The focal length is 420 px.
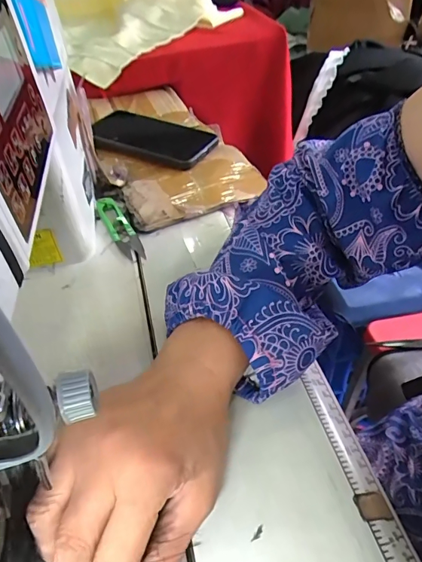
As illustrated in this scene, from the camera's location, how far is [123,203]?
0.452 m

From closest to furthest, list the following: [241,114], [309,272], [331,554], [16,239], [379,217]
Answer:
[16,239] < [331,554] < [379,217] < [309,272] < [241,114]

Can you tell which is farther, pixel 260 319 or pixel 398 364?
pixel 398 364

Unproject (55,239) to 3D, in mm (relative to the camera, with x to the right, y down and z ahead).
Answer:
(-134, -36, 362)

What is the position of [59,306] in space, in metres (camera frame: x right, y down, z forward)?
(-0.124, 0.021, 0.346)

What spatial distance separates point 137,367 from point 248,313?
4.00 inches

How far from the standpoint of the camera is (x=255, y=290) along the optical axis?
0.852ft

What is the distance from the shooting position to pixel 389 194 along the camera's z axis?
0.902 feet

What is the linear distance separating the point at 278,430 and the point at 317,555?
0.227ft

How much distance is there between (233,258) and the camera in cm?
30.0

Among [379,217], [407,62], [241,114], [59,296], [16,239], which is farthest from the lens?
[407,62]

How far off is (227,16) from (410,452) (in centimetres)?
72.5

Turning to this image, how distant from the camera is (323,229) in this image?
32.2 centimetres

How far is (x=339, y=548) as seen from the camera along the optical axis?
0.701ft

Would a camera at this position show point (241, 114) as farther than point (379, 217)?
Yes

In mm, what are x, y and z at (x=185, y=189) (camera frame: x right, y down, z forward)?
(-27, -98, 449)

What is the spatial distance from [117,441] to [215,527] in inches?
3.19

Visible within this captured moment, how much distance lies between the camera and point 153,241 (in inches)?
16.03

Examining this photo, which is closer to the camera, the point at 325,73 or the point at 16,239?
the point at 16,239

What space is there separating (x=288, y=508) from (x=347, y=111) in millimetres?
882

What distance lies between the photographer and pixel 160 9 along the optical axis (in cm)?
72.8

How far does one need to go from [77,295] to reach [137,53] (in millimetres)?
449

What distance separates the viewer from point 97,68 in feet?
2.189
